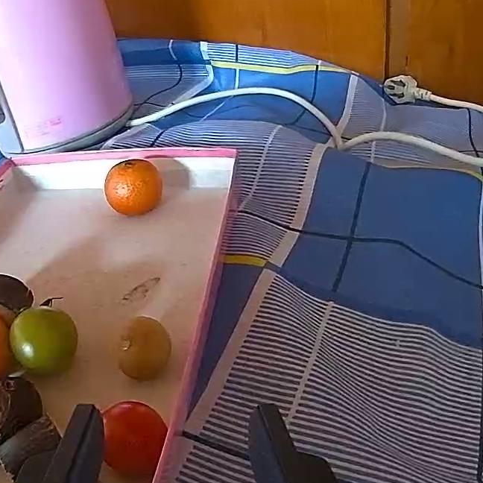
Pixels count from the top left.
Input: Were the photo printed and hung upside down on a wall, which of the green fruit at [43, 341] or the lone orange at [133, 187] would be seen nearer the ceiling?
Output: the green fruit
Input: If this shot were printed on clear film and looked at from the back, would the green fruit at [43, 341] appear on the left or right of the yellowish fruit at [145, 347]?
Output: right
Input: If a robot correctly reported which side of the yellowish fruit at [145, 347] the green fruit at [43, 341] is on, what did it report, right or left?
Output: left
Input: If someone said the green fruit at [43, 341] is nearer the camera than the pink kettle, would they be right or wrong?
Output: right
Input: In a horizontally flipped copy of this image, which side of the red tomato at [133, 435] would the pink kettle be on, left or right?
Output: right
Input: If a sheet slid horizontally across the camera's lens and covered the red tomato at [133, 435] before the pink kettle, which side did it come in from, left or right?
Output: right
